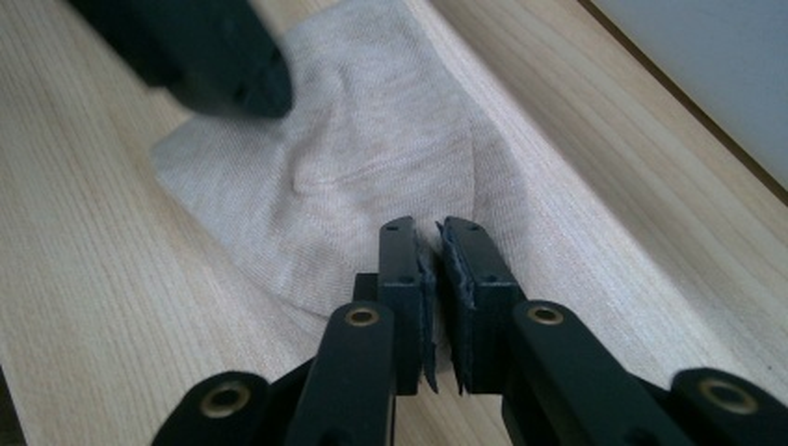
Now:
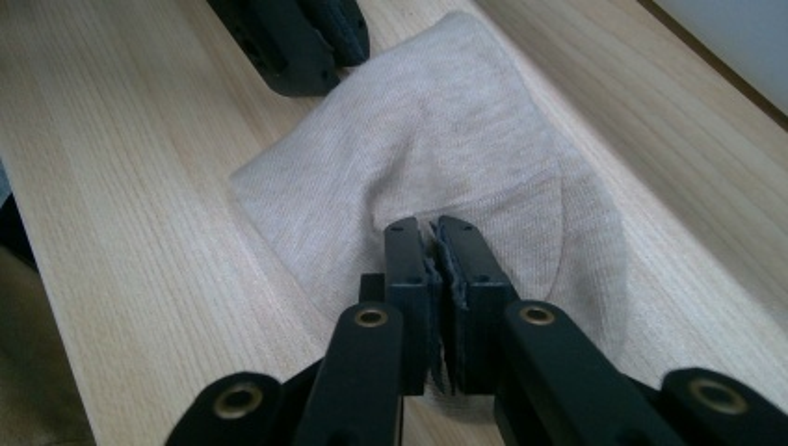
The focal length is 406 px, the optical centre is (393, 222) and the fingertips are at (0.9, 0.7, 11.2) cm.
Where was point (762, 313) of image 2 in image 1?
[671, 286]
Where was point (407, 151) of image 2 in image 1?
[329, 118]
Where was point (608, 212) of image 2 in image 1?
[513, 177]
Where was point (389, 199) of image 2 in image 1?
[311, 164]
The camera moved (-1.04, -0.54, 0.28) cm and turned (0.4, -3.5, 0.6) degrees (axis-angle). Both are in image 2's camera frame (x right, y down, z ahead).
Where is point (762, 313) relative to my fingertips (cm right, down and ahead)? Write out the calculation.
In image 1: (671, 286)
Lens distortion: small
Without the rotation = (671, 286) rotated by (-0.4, 3.5, -0.6) degrees = (710, 289)
Shift in x = 710 − 762 = -52 px
Pixels from centre = 710 − 393 = 317 px
Depth = (focal length × move right − pixels from centre × move ahead) ÷ shift = (406 × (-1.04) − 317 × 0.28) ÷ (-52) = (-422.24 − 88.76) ÷ (-52) = -511 ÷ (-52) = 9.8 cm
Right of the camera = (x − centre x) × depth ÷ focal length = (762 − 393) × 9.8 ÷ 406 = 8.9 cm
Down from the camera = (y − centre y) × depth ÷ focal length = (313 − 222) × 9.8 ÷ 406 = 2.2 cm
Offset = (right, down, depth) − fingertips = (8.9, 2.2, 9.8) − (0.9, 0.7, 11.2) = (8.0, 1.5, -1.4) cm
Between the fingers? no
